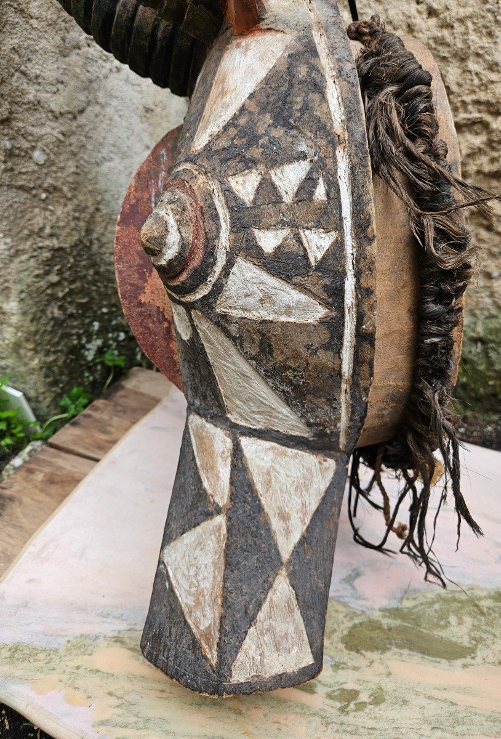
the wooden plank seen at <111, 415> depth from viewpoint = 779 millimetres
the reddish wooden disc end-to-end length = 165 millimetres
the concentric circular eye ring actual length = 73 millimetres
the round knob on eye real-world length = 46 millimetres
